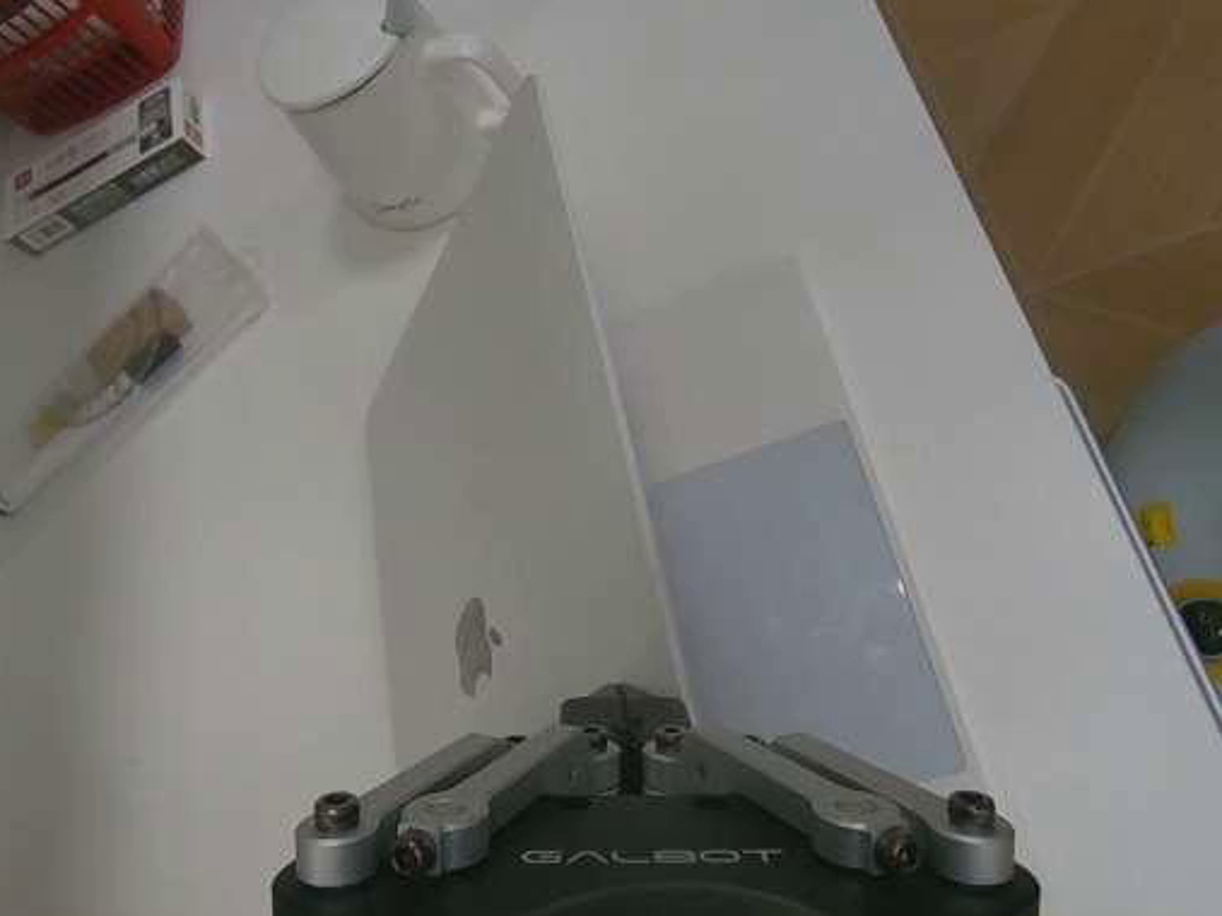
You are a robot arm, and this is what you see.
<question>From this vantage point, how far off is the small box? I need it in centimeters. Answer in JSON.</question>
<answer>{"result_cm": 60.1}</answer>
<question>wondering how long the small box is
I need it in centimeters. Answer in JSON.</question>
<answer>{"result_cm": 15.1}</answer>
